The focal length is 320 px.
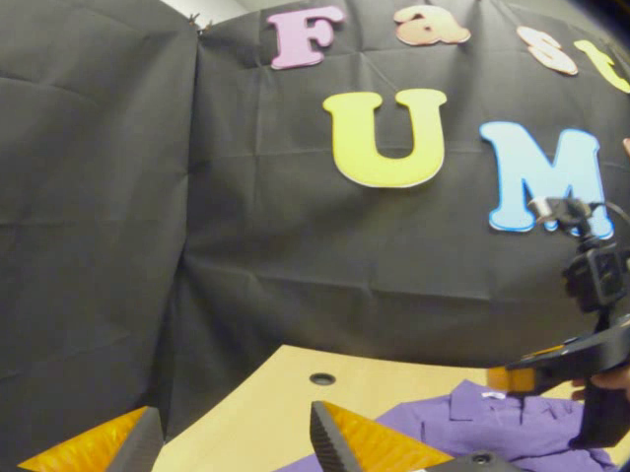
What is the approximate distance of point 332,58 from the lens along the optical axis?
933mm

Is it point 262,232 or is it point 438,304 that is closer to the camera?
point 438,304

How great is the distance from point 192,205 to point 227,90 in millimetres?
533

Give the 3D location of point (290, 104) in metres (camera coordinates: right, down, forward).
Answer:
(-0.058, -0.497, 0.972)

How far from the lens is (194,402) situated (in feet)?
3.434

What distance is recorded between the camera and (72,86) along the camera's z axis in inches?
23.20

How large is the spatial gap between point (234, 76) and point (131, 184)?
630mm

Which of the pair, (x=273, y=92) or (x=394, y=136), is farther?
(x=273, y=92)

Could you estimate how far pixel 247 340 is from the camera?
0.962 metres

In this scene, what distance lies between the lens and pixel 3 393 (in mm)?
365

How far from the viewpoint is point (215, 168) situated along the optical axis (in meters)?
1.053

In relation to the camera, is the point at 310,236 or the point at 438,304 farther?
the point at 310,236

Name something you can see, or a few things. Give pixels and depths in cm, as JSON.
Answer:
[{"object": "black cloth wall", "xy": [20, 230], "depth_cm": 49.2}]

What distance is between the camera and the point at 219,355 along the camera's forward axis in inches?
40.15

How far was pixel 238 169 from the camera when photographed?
1.022m

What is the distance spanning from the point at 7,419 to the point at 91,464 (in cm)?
80.9

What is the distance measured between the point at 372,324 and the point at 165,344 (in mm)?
745

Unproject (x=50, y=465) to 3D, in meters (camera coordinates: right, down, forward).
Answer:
(-0.082, 0.088, 0.048)
